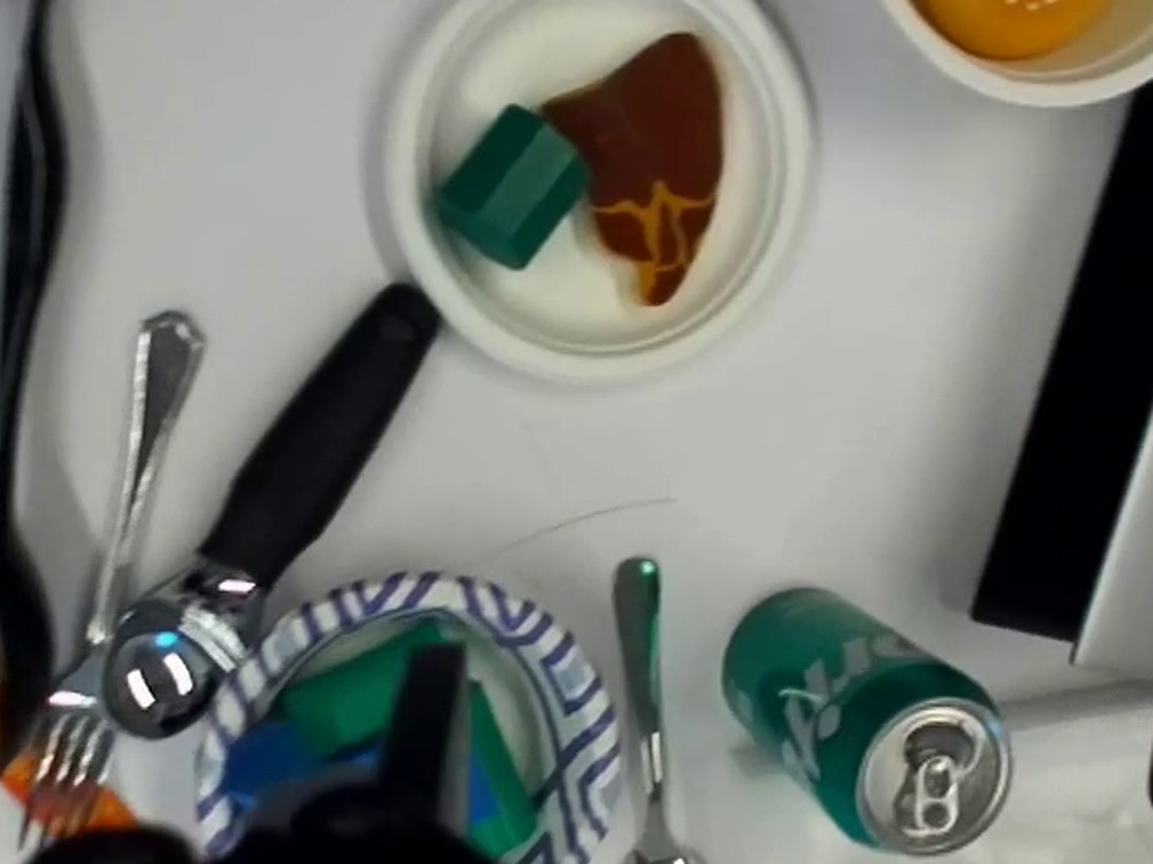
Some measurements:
Report the longest visible dimension of the green can.
11.9 cm.

what depth is the green can at
40.2 cm.

check: width of the green can < 3 cm? (Y/N)
N.

